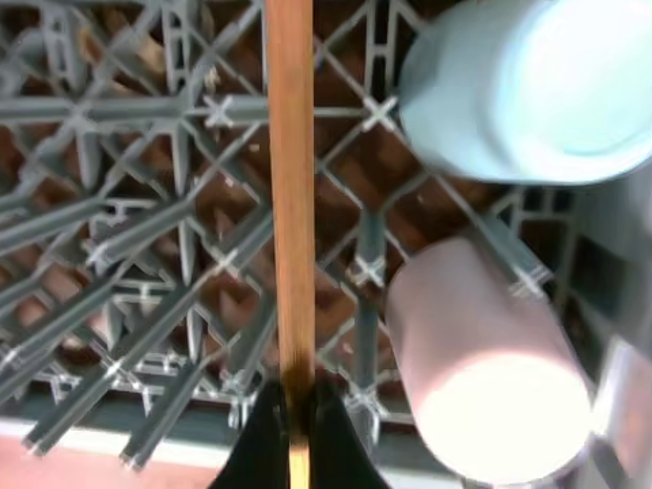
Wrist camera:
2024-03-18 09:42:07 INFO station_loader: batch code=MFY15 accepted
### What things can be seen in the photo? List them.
Grey rack, wooden stick, light blue cup-like item, pink cup-like item, black gripper

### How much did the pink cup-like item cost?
Can't tell from the photo

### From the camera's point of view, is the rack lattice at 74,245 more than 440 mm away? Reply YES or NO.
NO

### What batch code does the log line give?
The batch code in the log line is MFY15.

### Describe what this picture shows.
A black gripper holds a long wooden stick over a grey plastic rack that has a light blue and a pale pink cup-like item in it.

